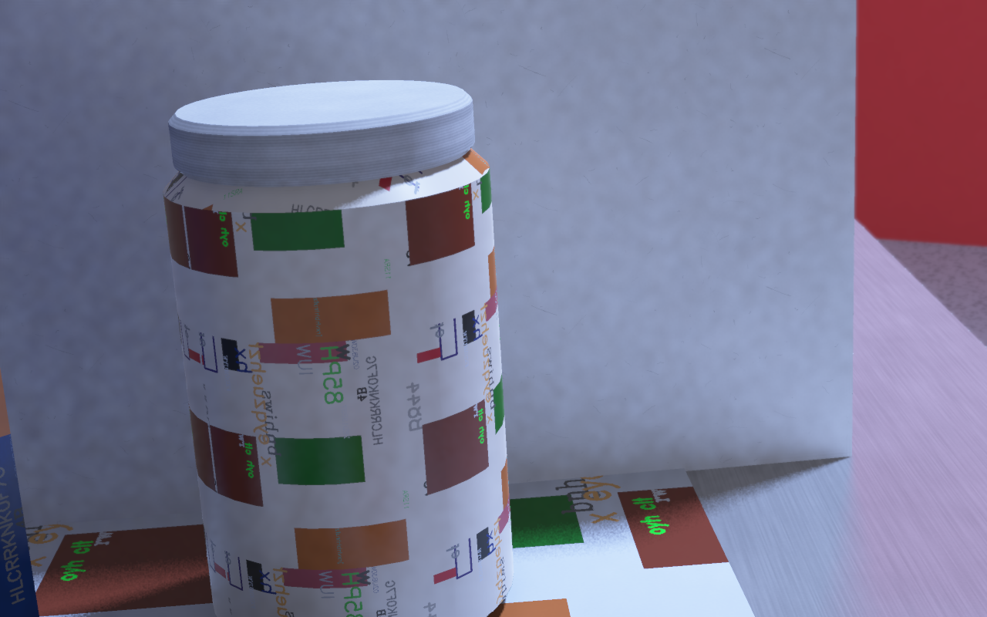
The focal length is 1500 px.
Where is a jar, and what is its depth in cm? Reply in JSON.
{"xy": [342, 350], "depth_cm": 36.7}
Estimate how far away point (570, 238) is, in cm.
48.7
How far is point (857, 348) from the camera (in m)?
0.629
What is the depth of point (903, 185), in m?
3.328
